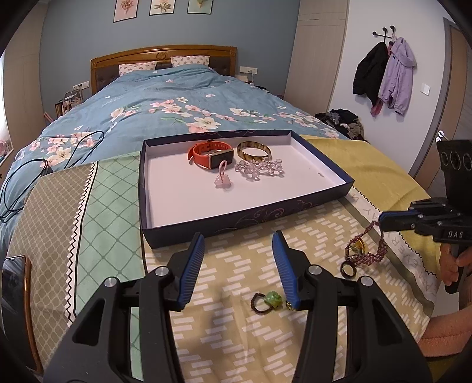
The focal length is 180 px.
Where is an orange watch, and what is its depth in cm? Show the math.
Position in the image: (212, 160)
Edges: (187, 154), (233, 154)
Apparent span = 233 - 187 = 46 px
True span ≈ 7.2 cm
Depth = focal length × true span / apparent span = 180 × 7.2 / 46 = 28.2 cm
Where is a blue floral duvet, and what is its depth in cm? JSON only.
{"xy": [180, 100], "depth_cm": 79.0}
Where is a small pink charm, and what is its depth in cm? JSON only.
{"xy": [221, 182], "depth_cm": 24.9}
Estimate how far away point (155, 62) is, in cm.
149.0
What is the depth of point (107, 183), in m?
0.219
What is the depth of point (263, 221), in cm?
20.3
